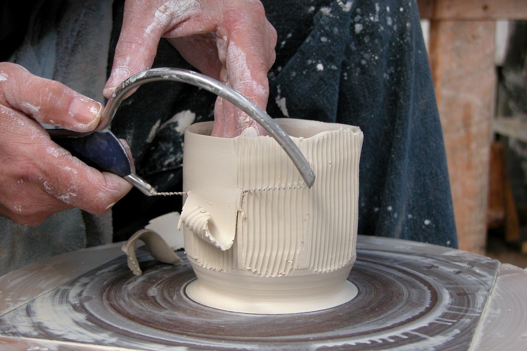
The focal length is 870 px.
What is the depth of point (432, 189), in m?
0.753
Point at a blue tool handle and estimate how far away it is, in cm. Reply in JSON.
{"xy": [98, 151], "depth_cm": 52.3}
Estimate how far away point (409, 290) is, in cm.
53.0
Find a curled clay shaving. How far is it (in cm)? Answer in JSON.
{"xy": [152, 248], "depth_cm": 57.5}
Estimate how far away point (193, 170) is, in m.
0.514
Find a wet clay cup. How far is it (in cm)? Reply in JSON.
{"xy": [271, 219], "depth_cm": 48.6}
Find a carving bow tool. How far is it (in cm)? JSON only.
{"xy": [116, 154], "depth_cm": 51.9}
